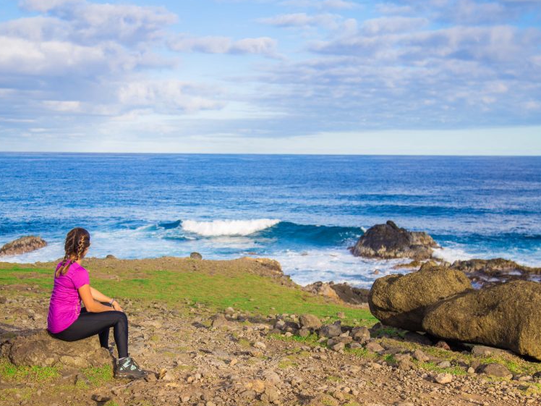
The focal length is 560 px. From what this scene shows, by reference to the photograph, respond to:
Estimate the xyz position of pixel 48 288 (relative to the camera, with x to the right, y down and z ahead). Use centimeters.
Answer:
(-670, 258, 1663)

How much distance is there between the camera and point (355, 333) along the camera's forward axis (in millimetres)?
11455

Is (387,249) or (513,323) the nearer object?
(513,323)

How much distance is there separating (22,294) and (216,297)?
592 cm

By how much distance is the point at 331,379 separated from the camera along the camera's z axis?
909 centimetres

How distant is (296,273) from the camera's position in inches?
1315

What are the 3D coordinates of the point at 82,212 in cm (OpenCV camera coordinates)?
(-2118, 107, 6212)

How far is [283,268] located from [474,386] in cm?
2627

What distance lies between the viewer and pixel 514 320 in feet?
33.7

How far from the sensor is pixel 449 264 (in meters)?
36.9

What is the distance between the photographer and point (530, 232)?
5035 cm

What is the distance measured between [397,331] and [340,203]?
62.9m

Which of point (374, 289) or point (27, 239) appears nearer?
point (374, 289)

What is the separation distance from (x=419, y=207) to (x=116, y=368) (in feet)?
215

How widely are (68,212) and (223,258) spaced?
96.9ft

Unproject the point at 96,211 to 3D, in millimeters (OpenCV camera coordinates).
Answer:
(-19883, 1008, 63214)

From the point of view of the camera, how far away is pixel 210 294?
18.6 metres

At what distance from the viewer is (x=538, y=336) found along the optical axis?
10125mm

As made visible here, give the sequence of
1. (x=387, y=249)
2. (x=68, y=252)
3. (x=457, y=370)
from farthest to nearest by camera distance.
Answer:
(x=387, y=249)
(x=457, y=370)
(x=68, y=252)

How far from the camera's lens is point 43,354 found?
26.4ft

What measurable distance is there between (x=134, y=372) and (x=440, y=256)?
35.5 meters

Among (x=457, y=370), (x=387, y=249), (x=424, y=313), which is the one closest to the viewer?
(x=457, y=370)

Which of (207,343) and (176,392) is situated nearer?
(176,392)
